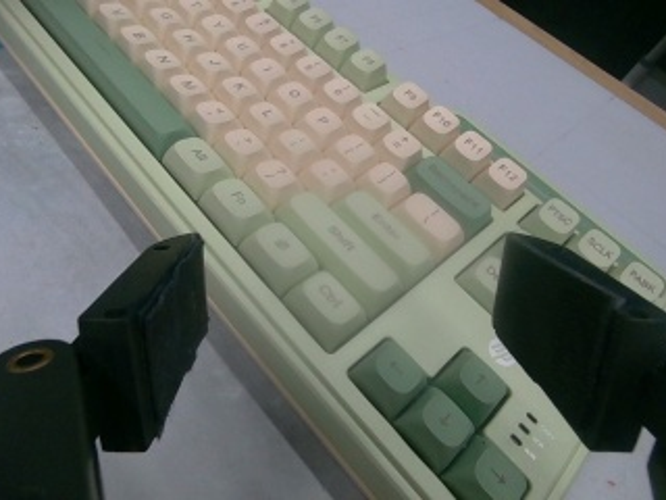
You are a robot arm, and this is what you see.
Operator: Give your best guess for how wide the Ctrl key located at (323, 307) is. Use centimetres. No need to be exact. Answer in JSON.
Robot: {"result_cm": 2}
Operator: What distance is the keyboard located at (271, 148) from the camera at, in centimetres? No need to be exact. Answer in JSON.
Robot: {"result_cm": 18}
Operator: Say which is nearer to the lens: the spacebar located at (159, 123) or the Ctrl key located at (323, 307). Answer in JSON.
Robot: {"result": "Ctrl key"}
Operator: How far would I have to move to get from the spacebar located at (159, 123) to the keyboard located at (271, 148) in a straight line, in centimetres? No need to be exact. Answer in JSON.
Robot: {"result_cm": 4}
